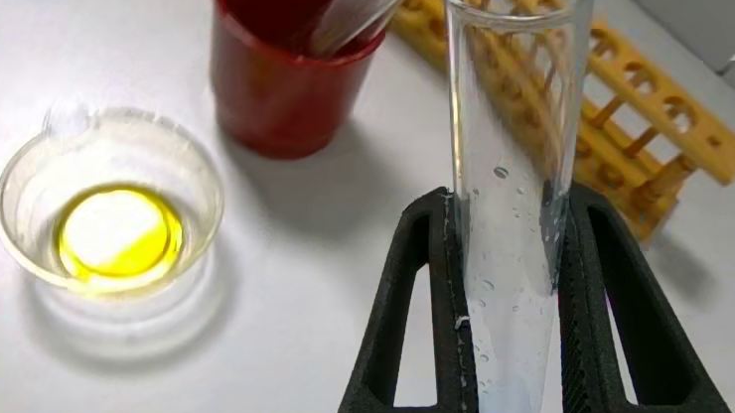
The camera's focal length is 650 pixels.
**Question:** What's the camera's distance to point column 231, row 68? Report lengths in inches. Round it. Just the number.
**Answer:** 12

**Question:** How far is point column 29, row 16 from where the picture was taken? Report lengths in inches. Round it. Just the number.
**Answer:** 15

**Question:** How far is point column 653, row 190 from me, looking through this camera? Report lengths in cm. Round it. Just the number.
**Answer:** 39

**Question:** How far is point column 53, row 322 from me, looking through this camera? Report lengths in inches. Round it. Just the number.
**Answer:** 12

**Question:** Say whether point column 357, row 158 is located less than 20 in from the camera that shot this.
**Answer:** Yes.

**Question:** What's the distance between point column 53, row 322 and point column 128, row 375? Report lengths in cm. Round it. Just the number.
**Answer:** 4

